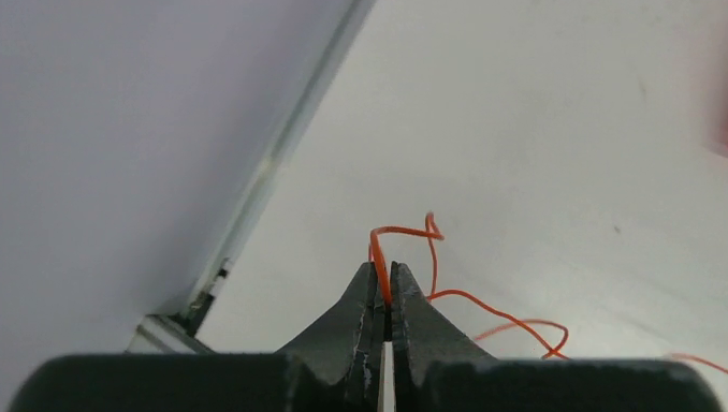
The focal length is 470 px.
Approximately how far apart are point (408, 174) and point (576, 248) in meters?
0.158

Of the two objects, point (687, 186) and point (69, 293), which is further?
point (69, 293)

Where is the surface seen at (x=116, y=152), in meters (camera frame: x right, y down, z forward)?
(-0.200, -0.043, 0.391)

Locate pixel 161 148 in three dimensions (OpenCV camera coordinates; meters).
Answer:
(-0.177, -0.050, 0.421)

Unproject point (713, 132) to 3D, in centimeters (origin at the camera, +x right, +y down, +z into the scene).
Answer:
(27.6, -5.8, 34.8)

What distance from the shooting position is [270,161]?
492 mm

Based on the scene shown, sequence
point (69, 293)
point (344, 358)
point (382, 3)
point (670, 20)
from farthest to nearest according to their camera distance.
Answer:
point (382, 3) > point (69, 293) > point (670, 20) > point (344, 358)

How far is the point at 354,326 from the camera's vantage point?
91mm

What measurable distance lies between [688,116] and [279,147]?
371 mm

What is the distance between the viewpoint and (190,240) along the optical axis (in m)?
0.495

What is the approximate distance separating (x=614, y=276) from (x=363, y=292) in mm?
316

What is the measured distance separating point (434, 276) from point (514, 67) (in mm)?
201

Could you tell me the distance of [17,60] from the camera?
0.312 meters

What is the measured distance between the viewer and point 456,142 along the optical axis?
0.419 meters

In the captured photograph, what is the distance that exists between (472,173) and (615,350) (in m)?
0.184

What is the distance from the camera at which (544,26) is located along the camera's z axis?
40.9cm

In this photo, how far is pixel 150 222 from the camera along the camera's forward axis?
1.469 ft

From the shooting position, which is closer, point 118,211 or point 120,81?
point 120,81

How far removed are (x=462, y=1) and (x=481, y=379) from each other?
18.29 inches

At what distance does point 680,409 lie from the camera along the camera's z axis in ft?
0.099

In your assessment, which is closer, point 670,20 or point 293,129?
point 670,20

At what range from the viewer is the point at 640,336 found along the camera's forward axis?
343mm

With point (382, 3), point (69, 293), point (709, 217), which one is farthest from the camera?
point (382, 3)
